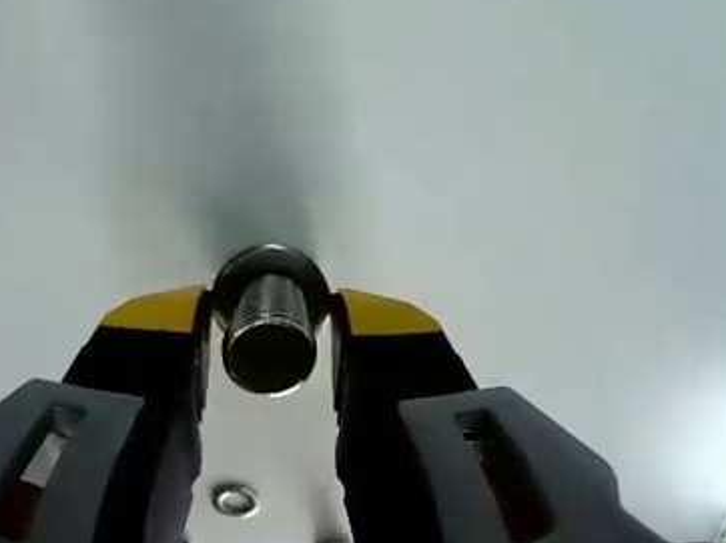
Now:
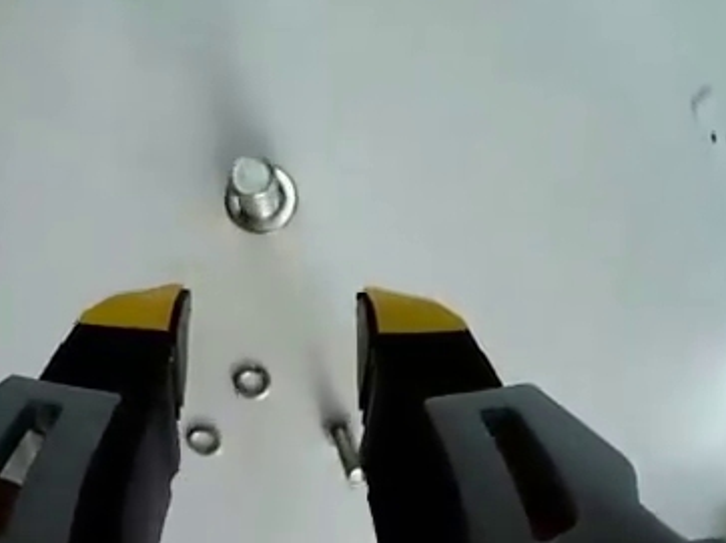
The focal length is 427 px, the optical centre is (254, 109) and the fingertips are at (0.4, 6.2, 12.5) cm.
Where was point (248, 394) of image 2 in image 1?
[234, 512]
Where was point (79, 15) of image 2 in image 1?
out of view
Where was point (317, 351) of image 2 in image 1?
[308, 467]
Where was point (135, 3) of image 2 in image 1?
out of view
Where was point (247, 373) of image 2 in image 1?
[229, 492]
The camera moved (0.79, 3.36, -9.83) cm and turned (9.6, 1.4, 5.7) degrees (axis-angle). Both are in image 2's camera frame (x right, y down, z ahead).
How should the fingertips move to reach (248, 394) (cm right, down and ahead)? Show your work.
In image 1: (234, 512)
Lens distortion: too large to triangulate
Depth ≈ 18.5 cm
Right of the camera ≈ -0.3 cm
Down from the camera ≈ 14.8 cm
From the fingertips = (right, down, depth) − fingertips = (-0.3, 14.8, 18.5) − (0.4, 6.2, 12.5) = (-0.7, 8.6, 6.0) cm
If I closed now, would that point be between the fingertips? no
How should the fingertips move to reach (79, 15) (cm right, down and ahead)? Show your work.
In image 1: out of view, so can't triangulate
Depth ≈ 28.7 cm
Right of the camera ≈ -12.8 cm
Down from the camera ≈ -6.9 cm
From the fingertips = (right, down, depth) − fingertips = (-12.8, -6.9, 28.7) − (0.4, 6.2, 12.5) = (-13.2, -13.1, 16.2) cm
If I closed now, would that point be between the fingertips? no
